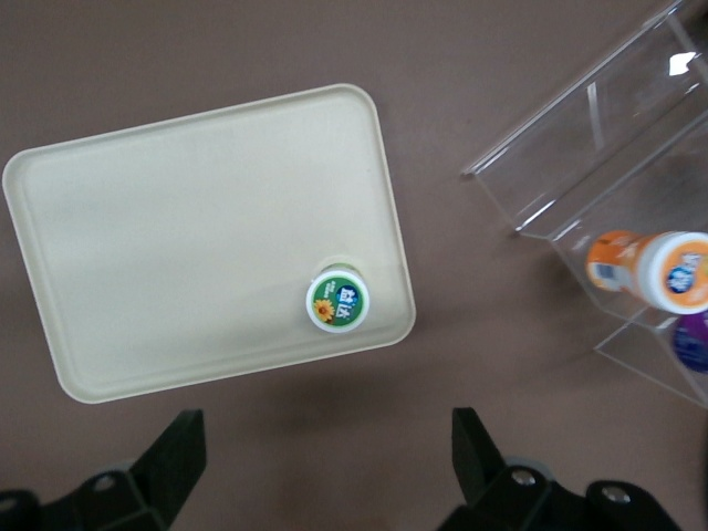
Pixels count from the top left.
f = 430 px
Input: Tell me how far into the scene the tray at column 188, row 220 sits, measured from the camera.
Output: 43.6 cm
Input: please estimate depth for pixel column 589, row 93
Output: 42.6 cm
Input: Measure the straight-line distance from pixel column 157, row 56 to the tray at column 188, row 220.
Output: 16.5 cm
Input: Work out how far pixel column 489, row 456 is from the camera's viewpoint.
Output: 10.7 cm
